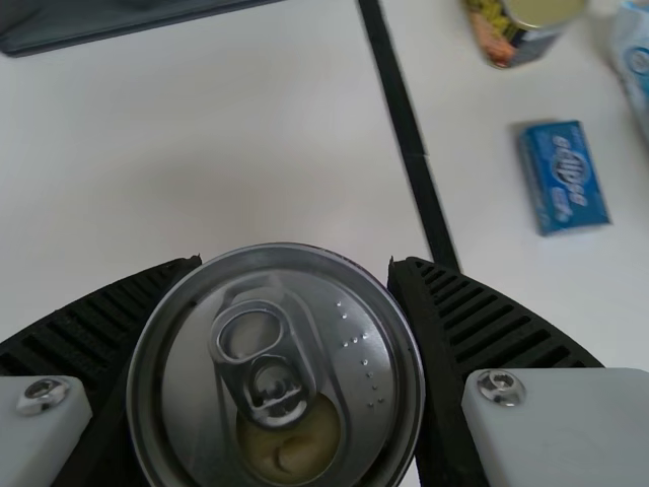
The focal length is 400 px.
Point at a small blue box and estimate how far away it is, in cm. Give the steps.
Position in the image: (566, 178)
Edges: (548, 123), (575, 229)
Apparent span = sqrt((575 - 548)^2 + (229 - 123)^2) = 109 px
Physical span: about 7.8 cm
Depth = focal length * physical span / apparent span = 400 * 7.8 / 109 = 28.6 cm
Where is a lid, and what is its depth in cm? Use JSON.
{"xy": [289, 345], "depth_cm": 7.7}
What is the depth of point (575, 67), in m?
0.308
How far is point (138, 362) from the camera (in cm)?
7.5
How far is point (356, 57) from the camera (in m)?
0.311
